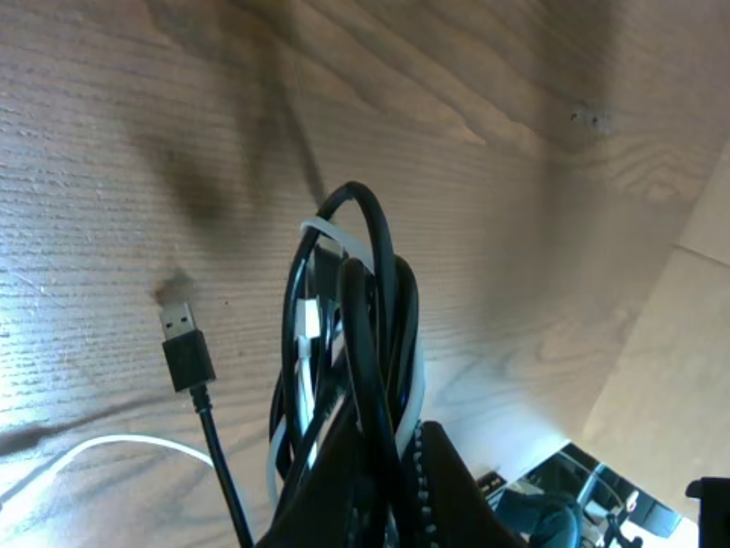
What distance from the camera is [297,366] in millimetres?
169

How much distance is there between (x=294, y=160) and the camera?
0.728 feet

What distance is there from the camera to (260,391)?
273 millimetres

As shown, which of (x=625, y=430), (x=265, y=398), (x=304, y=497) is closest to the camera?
(x=304, y=497)

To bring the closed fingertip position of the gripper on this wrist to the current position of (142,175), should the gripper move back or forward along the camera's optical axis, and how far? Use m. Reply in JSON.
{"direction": "forward", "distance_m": 0.086}

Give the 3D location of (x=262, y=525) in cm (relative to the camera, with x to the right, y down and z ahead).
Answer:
(-6.8, 16.8, 33.1)

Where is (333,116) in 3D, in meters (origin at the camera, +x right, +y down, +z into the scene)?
(-0.014, -0.072, 0.226)

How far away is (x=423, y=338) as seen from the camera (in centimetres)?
36.8

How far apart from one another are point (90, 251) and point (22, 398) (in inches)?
2.41

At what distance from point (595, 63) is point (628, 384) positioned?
0.67 m

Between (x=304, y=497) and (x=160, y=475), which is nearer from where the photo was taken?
(x=304, y=497)

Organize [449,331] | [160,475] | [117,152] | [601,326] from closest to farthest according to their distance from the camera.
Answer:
1. [117,152]
2. [160,475]
3. [449,331]
4. [601,326]

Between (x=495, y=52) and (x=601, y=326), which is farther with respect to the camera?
(x=601, y=326)

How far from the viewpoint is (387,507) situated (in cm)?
8.3

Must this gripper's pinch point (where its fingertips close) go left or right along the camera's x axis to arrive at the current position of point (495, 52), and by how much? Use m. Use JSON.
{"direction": "right", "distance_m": 0.071}

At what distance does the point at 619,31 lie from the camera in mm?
366

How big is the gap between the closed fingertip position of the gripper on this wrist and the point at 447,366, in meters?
0.33

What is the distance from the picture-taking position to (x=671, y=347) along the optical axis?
2.630 feet

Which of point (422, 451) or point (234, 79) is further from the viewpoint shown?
point (234, 79)

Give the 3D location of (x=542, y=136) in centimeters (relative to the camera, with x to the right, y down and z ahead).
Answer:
(13.0, -10.1, 35.6)

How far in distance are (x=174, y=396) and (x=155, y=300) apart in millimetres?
55

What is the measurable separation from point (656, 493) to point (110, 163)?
978mm

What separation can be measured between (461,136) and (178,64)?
6.74 inches

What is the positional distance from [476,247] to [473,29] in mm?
152

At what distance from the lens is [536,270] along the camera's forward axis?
1.488ft

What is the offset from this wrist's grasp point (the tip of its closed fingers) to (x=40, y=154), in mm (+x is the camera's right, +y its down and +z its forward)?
(-105, -71, 63)

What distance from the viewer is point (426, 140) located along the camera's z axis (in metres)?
0.27
